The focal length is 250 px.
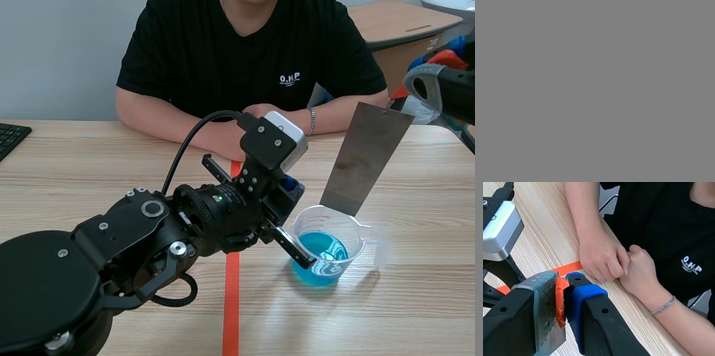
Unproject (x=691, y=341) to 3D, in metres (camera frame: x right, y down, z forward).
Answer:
(0.200, 0.158, 0.548)

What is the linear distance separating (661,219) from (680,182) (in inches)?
3.57

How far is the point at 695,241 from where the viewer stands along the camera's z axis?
570mm

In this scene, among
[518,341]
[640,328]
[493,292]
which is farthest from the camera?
[640,328]

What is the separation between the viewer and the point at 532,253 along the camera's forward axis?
499mm

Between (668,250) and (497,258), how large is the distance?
48.9cm

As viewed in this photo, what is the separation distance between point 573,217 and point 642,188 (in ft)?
0.588

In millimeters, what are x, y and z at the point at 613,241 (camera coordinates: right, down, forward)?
(31, -58, 546)

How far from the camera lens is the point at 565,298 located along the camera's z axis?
0.399 ft

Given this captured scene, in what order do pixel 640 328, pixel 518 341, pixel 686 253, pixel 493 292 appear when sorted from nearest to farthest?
pixel 518 341 < pixel 493 292 < pixel 640 328 < pixel 686 253

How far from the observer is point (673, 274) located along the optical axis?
2.064ft

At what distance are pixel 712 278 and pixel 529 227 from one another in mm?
429

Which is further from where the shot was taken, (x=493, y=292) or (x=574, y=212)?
(x=574, y=212)

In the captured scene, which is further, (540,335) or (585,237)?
(585,237)

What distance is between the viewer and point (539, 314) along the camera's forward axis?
0.104 m

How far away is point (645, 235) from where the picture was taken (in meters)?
0.639

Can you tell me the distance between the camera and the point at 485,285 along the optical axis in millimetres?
243

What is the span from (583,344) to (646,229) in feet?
1.820

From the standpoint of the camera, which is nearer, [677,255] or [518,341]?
[518,341]

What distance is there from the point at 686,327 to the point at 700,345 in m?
0.049

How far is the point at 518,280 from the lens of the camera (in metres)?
0.272

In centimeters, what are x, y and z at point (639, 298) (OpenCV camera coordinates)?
(9.0, 6.7, 57.0)

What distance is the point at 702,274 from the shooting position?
1.942ft
